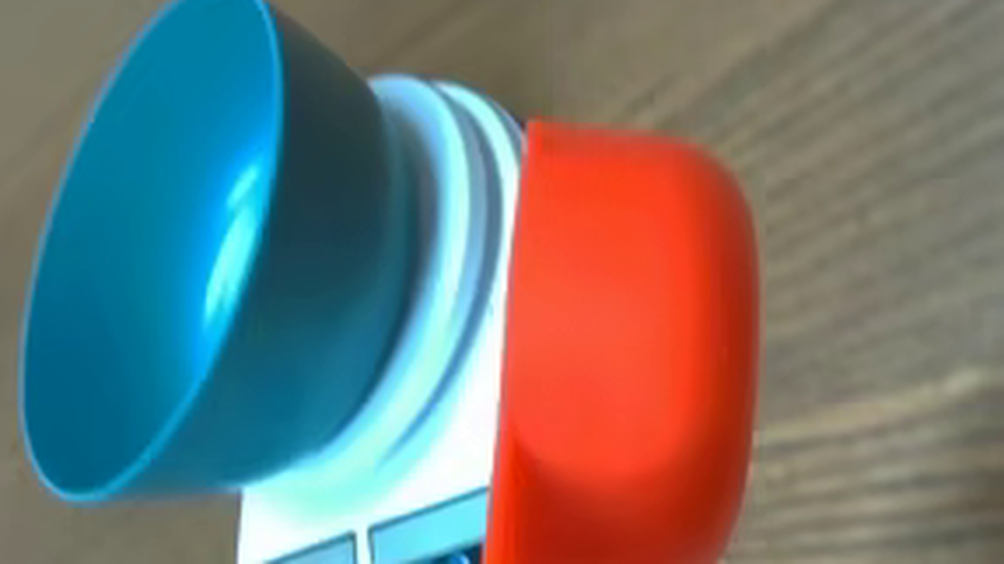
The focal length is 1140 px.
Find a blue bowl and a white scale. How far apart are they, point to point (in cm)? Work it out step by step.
Blue bowl: pixel (236, 394), depth: about 30.0 cm
White scale: pixel (369, 520), depth: about 36.0 cm
Gap across the image: about 4.9 cm
Depth gap = 36.0 - 30.0 = 6.0 cm
Straight-line distance = sqrt(gap across the image^2 + depth gap^2) = sqrt(4.9^2 + 6.0^2) = 7.7 cm
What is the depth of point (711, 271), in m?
0.113
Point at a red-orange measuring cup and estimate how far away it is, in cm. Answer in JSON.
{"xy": [631, 313], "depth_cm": 10.9}
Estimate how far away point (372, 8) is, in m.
0.494
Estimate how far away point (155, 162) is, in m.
0.415
